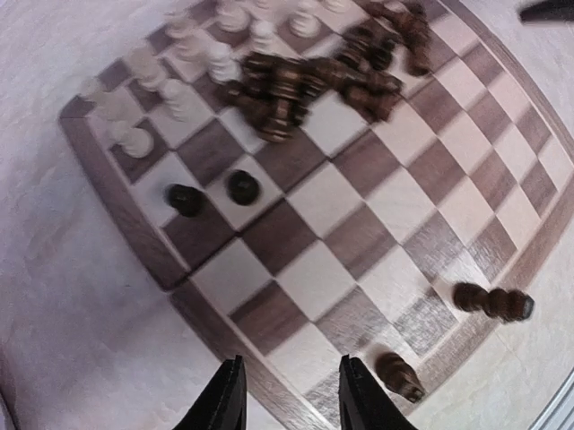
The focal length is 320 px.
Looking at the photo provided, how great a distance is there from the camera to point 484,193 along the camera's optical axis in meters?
0.165

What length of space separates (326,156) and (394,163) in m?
0.038

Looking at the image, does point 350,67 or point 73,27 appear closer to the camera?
point 350,67

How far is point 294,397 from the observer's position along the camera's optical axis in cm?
15.1

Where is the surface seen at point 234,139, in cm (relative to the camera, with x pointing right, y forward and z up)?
(-2.9, 16.5, 4.1)

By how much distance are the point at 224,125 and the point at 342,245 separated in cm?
8.9

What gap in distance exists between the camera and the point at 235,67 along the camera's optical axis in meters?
0.163

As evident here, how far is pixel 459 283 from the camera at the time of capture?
160 millimetres

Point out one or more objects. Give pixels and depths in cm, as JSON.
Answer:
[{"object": "checked wooden chessboard", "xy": [386, 210], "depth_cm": 16.2}]

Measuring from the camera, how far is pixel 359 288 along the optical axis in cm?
15.8

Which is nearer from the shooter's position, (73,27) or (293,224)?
(293,224)

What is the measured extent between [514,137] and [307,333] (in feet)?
0.595

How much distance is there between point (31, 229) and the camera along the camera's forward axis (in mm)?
182

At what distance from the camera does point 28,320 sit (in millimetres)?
174

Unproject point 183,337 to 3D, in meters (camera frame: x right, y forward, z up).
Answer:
(-0.064, 0.178, -0.075)

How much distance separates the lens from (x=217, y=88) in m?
0.168

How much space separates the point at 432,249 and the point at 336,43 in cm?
13.4
